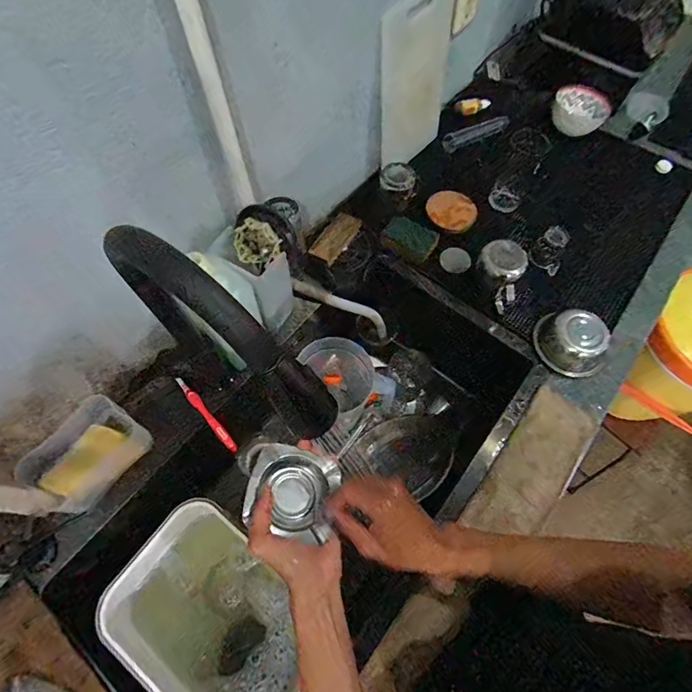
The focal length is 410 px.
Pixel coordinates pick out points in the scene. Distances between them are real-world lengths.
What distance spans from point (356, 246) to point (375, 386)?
284 millimetres

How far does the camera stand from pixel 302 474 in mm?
518

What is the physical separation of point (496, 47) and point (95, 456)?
3.990ft

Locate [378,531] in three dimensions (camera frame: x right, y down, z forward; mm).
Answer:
(36, 204, 458)

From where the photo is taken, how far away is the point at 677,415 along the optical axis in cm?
101.0

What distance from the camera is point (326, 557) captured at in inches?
18.37

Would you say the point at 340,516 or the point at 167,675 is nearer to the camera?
the point at 340,516

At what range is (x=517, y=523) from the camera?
22.87 inches

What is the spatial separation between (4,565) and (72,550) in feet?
0.246

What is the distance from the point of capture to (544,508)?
598mm

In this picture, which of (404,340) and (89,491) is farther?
(404,340)

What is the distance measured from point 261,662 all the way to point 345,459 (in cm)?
34.3

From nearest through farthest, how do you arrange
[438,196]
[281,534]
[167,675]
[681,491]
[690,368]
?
[281,534] → [167,675] → [438,196] → [690,368] → [681,491]

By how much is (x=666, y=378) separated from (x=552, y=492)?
0.595 m

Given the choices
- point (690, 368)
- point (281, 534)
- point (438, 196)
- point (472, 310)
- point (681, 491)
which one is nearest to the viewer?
point (281, 534)

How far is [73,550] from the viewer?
588 mm

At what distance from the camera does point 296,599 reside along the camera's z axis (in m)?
0.432

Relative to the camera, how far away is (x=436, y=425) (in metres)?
0.831

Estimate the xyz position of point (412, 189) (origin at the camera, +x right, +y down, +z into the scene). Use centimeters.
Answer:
(12.9, -30.0, 78.8)

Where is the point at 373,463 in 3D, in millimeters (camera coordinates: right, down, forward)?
(56, 232, 823)

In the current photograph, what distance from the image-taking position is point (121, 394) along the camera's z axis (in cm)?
63.2

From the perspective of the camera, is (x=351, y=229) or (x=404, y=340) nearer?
(x=351, y=229)

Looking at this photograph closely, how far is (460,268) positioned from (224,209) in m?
0.432
